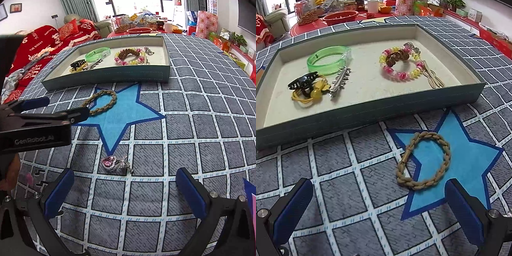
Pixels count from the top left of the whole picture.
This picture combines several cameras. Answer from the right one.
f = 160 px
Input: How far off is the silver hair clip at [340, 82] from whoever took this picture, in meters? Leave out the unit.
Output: 0.191
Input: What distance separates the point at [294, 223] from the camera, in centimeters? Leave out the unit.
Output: 7.2
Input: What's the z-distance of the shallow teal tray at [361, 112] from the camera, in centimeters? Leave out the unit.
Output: 14.5
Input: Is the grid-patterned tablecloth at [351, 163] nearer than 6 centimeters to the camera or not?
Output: No.
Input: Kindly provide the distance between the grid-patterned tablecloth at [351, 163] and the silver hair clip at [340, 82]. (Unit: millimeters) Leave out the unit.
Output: 108
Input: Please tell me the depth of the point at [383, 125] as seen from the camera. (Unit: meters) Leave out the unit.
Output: 0.165
